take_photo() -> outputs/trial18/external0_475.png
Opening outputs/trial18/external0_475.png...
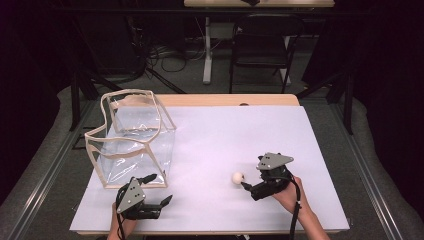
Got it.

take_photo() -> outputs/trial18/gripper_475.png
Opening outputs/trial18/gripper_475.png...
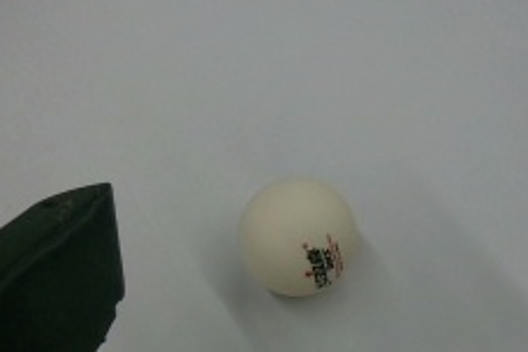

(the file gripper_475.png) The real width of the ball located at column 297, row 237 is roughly 3.8 centimetres.
